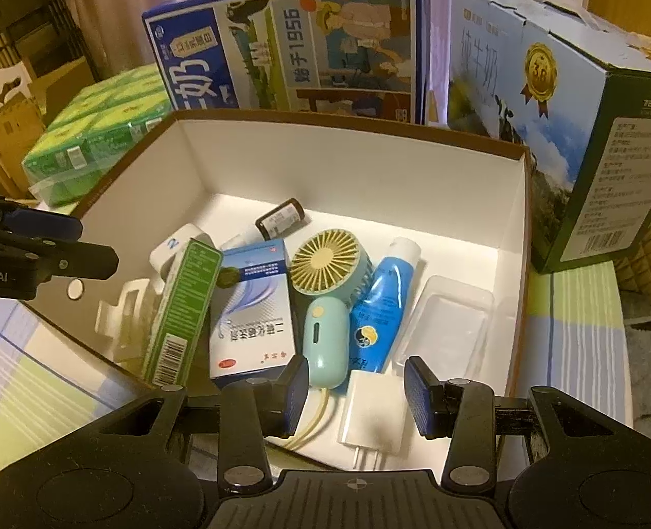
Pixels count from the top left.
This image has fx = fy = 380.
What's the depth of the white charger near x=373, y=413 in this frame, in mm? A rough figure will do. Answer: 237
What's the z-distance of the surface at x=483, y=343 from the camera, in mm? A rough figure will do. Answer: 275
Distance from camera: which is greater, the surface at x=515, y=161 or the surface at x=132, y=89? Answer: surface at x=132, y=89
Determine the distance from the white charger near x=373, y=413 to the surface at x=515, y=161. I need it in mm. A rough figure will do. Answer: 210
